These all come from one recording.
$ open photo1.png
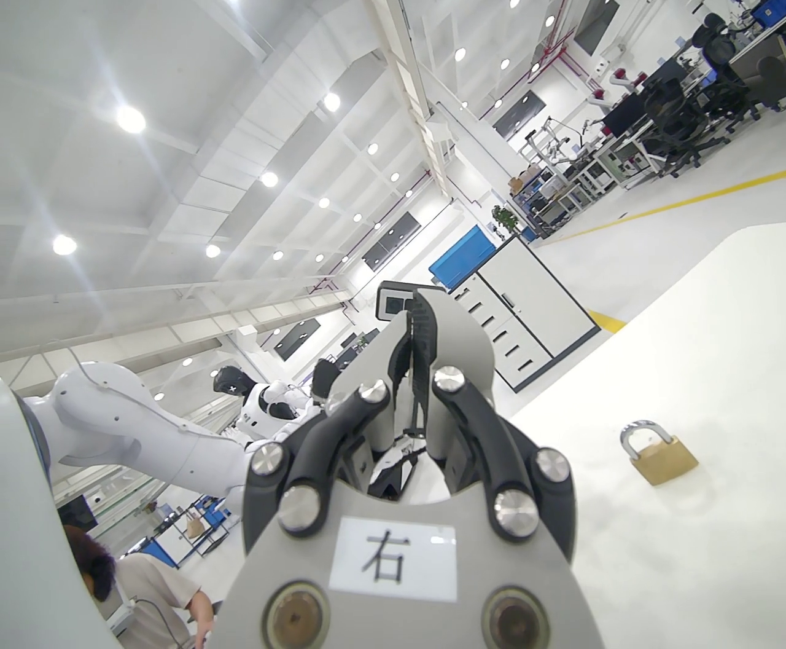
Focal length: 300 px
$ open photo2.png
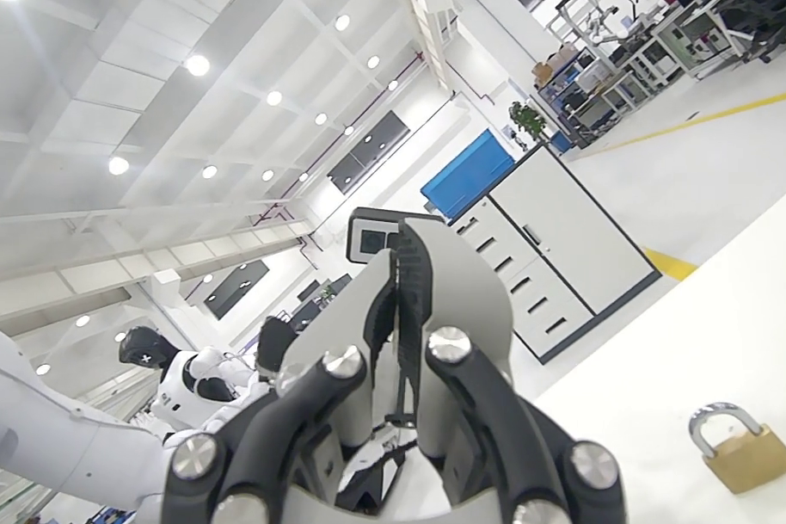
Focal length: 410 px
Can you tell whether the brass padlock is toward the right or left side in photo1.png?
Right.

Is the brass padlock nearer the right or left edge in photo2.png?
Right.

